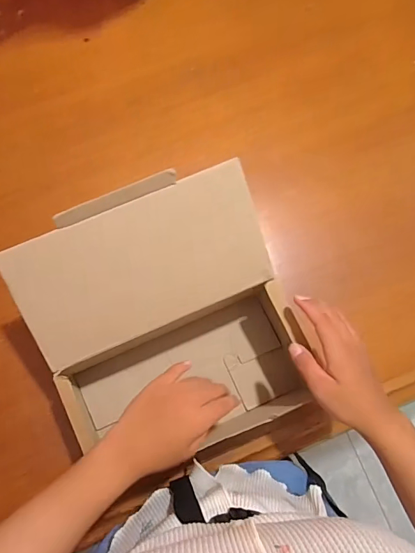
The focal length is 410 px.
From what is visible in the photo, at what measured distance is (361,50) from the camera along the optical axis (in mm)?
670

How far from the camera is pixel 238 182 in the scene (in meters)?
0.45

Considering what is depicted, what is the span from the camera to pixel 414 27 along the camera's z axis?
69.0 cm

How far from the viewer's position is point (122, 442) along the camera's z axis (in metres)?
0.36

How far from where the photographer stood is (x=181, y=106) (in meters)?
0.63

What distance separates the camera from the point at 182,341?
54.4cm

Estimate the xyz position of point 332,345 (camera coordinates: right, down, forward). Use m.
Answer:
(0.124, 0.071, 0.418)

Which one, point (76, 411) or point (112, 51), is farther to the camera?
point (112, 51)

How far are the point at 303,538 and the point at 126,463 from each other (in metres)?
0.17

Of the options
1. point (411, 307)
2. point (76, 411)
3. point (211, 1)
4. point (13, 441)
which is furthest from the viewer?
point (211, 1)

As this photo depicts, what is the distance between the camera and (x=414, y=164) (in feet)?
2.08

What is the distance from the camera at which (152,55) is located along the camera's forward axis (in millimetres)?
635

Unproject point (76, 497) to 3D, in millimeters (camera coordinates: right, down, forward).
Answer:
(-111, 189, 325)

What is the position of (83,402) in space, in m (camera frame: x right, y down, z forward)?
(-0.159, 0.161, 0.501)

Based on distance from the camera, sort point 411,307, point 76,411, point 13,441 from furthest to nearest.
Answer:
point 411,307, point 13,441, point 76,411

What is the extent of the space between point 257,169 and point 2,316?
413mm

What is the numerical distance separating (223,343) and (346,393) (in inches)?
7.36

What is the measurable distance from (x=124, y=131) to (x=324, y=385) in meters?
0.46

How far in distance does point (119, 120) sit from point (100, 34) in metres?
0.13

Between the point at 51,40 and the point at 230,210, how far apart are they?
424 mm

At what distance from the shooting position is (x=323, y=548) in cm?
24.7

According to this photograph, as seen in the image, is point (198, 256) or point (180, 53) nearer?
point (198, 256)
